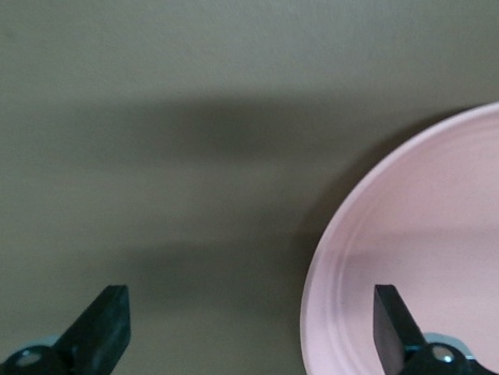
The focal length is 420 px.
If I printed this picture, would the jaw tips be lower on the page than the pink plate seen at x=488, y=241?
Yes.
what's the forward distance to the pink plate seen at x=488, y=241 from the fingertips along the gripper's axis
Approx. 3.7 centimetres.
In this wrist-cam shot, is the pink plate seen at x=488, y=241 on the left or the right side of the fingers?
Right!
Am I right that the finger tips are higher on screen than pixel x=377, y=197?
No.
